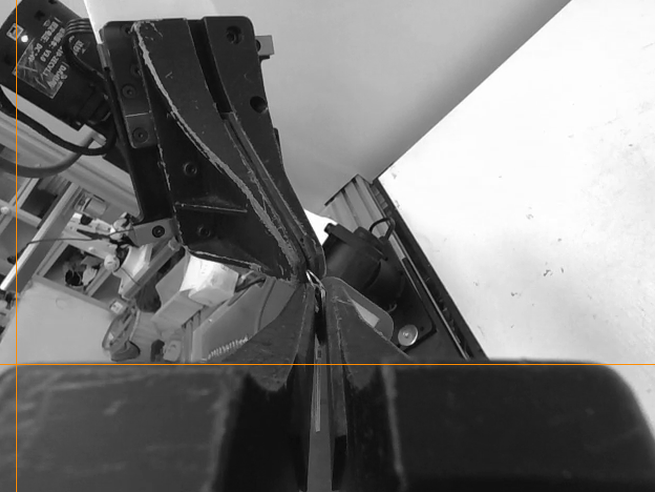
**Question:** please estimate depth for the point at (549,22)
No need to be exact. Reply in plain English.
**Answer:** The point at (549,22) lies at roughly 657 millimetres from the camera.

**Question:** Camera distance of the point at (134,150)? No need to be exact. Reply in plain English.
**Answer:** In camera coordinates, the point at (134,150) has a depth of 186 millimetres.

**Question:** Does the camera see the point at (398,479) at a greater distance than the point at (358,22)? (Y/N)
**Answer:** N.

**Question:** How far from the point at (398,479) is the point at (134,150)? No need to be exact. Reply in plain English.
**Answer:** From the point at (134,150) to the point at (398,479) it is 189 millimetres.

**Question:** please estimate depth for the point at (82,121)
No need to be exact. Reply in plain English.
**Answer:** The point at (82,121) is at a depth of 230 millimetres.

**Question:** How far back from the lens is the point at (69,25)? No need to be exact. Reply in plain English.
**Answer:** The point at (69,25) sits 214 millimetres from the camera.

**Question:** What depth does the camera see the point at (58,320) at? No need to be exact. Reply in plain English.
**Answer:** In this image, the depth of the point at (58,320) is roughly 2568 millimetres.

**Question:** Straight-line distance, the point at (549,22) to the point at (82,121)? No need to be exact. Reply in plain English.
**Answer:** The vector from the point at (549,22) to the point at (82,121) has a length of 717 millimetres.

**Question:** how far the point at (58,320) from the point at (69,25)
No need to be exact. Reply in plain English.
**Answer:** The segment joining the point at (58,320) and the point at (69,25) has a length of 2877 millimetres.

